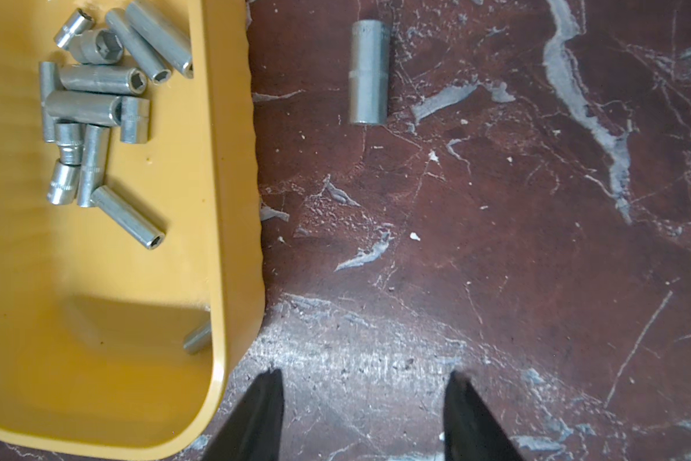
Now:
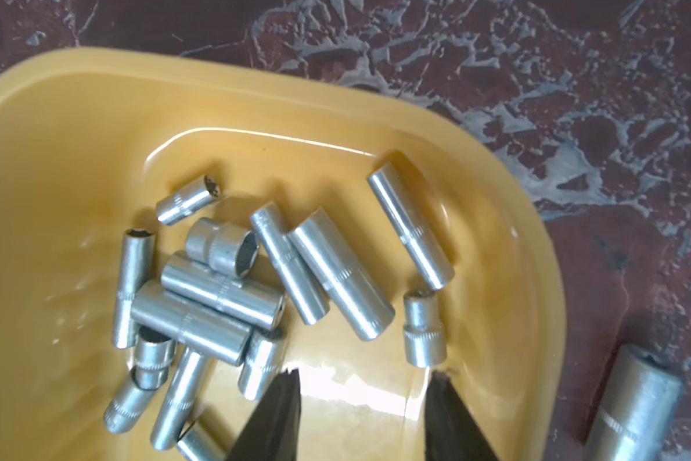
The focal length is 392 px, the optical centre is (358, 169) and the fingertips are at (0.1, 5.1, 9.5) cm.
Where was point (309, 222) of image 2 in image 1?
[133, 4]
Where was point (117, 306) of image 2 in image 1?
[42, 114]
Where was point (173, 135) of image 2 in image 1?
out of view
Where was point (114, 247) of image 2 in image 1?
[35, 76]
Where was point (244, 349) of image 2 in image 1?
[117, 109]
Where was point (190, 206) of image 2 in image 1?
[75, 30]
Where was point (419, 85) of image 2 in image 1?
out of view
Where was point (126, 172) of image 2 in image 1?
[32, 20]
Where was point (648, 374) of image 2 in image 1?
[362, 24]
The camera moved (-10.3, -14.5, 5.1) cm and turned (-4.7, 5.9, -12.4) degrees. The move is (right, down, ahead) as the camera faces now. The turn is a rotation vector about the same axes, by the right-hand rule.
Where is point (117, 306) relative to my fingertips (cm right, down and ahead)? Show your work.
Match in image 1: (42, 114)
Lens distortion: small
Corrected for the turn = (42, 114) rotated by (4.7, -5.9, 12.4) degrees = (-13, -6)
Shift in y = -6 - 306 = -312 px
Pixels from centre = -6 - 169 = -175 px
Depth = (focal length * move down - pixels from centre * move ahead) / shift = (392 * (-14.5) - (-175) * 5.1) / (-312) = (-5684 - (-892.5)) / (-312) = -4791.5 / (-312) = 15.4 cm
Right of the camera: about -9.5 cm
Down from the camera: about 5.0 cm
Offset = (right, down, depth) - fingertips = (-9.5, 5.0, 15.4) - (0.1, 5.1, 9.5) = (-9.6, -0.1, 5.9) cm
Would closing now pinch that exact spot? no
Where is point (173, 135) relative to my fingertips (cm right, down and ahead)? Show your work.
Match in image 1: out of view, so can't triangulate
Estimated depth: about 15.5 cm
Right of the camera = (x - centre x) * depth / focal length = (173 - 358) * 15.5 / 392 = -7.3 cm
Down from the camera = (y - centre y) * depth / focal length = (135 - 169) * 15.5 / 392 = -1.3 cm
Offset = (right, down, depth) - fingertips = (-7.3, -1.3, 15.5) - (0.1, 5.1, 9.5) = (-7.4, -6.4, 6.0) cm
Would closing now pinch that exact spot? no
